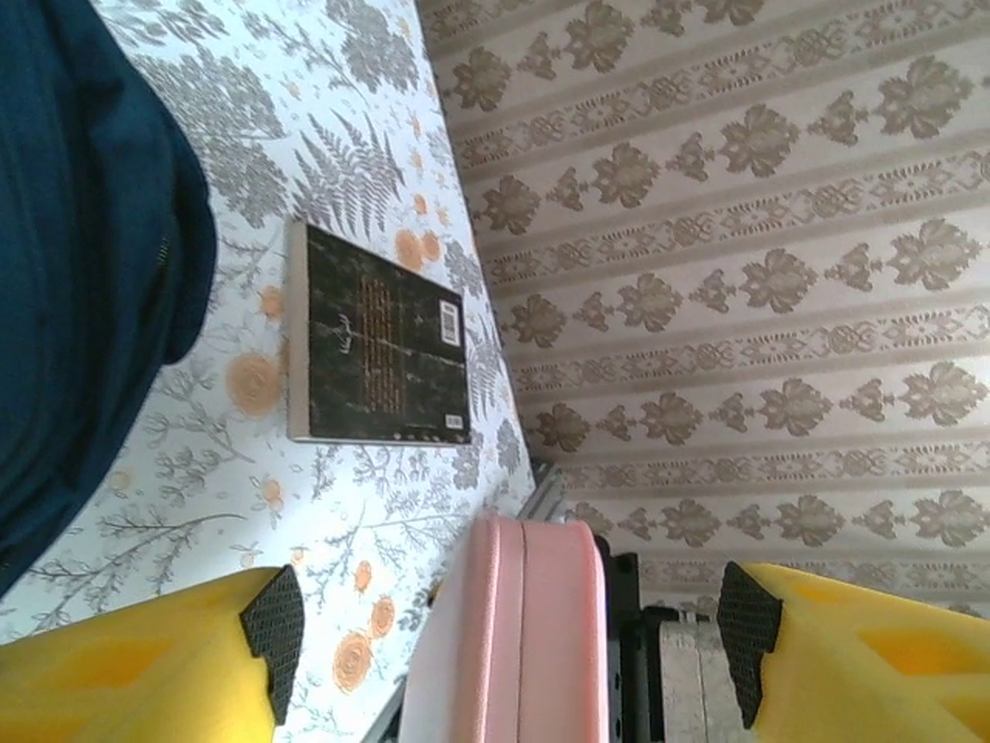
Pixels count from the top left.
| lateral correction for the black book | Left |
